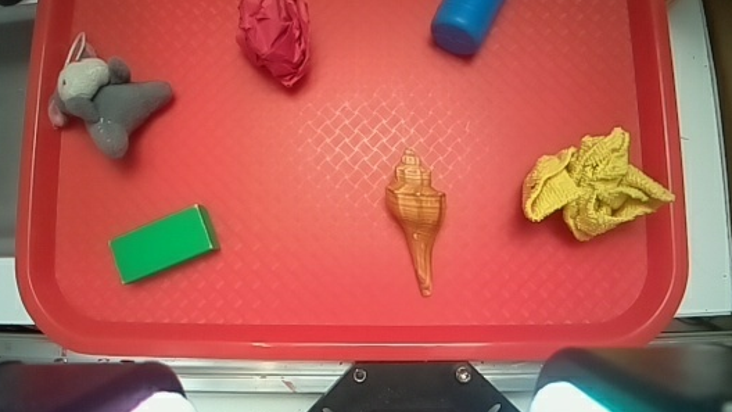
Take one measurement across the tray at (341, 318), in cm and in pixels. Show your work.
Real size: about 40.1 cm
Edge pixels: (27, 124), (677, 124)
Size in the image = 677 - 27 = 650 px
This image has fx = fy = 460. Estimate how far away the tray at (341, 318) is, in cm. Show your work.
Distance from the camera = focal length * real size / size in the image = 460 * 40.1 / 650 = 28.4 cm
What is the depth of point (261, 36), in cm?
24.5
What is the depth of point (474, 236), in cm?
27.3
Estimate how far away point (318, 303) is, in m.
0.28
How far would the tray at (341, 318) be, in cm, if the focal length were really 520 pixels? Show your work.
Distance from the camera = focal length * real size / size in the image = 520 * 40.1 / 650 = 32.1 cm
